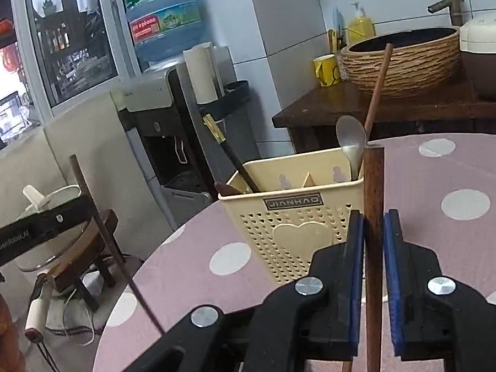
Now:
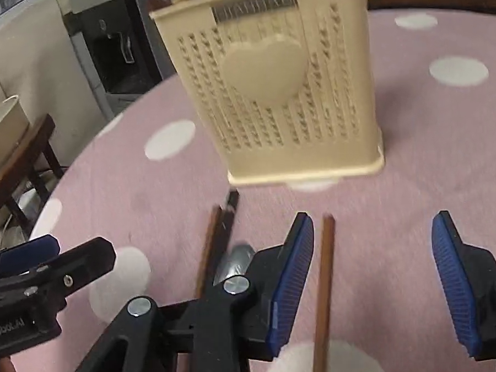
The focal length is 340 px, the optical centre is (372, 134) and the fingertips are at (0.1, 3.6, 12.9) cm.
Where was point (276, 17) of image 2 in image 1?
[309, 209]
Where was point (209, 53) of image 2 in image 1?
[264, 226]
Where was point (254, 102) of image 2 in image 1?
[298, 257]
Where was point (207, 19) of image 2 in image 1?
[261, 205]
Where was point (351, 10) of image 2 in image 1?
[359, 207]
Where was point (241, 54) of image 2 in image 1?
[286, 228]
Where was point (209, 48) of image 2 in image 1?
[264, 223]
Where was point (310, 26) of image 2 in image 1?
[333, 216]
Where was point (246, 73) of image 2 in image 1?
[291, 239]
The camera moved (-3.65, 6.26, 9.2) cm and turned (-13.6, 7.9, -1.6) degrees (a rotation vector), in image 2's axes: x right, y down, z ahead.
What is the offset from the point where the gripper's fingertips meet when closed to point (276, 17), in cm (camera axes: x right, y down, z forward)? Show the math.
Same point in image 1: (309, 209)
Lens distortion: too large to triangulate
Depth ~ 18.4 cm
Right of the camera ~ -5.6 cm
Down from the camera ~ -6.8 cm
Offset = (right, down, depth) - fingertips = (-5.6, -6.8, 18.4) - (0.1, 3.6, 12.9) = (-5.7, -10.4, 5.5) cm
Between the fingers? no
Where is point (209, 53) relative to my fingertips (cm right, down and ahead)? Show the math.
Same point in image 1: (264, 226)
Lens distortion: too large to triangulate
Depth ~ 19.5 cm
Right of the camera ~ -10.4 cm
Down from the camera ~ -5.2 cm
Offset = (right, down, depth) - fingertips = (-10.4, -5.2, 19.5) - (0.1, 3.6, 12.9) = (-10.5, -8.8, 6.6) cm
Between the fingers? no
